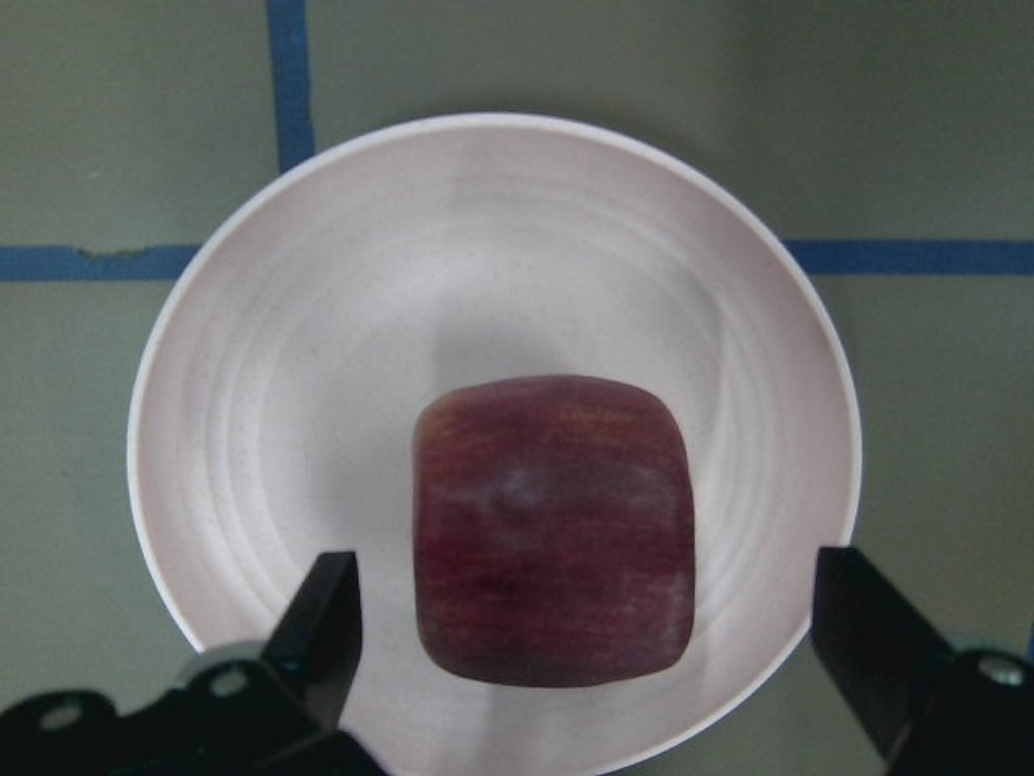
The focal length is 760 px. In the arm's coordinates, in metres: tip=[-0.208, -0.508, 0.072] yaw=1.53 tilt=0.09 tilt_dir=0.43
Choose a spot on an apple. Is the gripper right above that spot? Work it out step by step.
Apple: at (554, 532)
Going straight down, the gripper lands at: (584, 569)
Gap right in the picture ≈ -0.006 m
Gap up in the picture ≈ 0.010 m
Picture right, in the arm's axes = (cos(yaw), sin(yaw)) = (cos(1.53), sin(1.53)) = (0.041, 0.999)
Picture up, in the arm's axes = (-sin(yaw), cos(yaw)) = (-0.999, 0.041)
Move = gap right × picture right + gap up × picture up = -0.006 × (0.041, 0.999) + 0.010 × (-0.999, 0.041) = (-0.010, -0.006) m
Goal = tip + move = (-0.208, -0.508) + (-0.010, -0.006) = (-0.218, -0.514) m
Length of the move = √((-0.010)² + (-0.006)²) = 0.012 m
Lined up (within 0.02 m)? 0.012 < 0.02, so yes
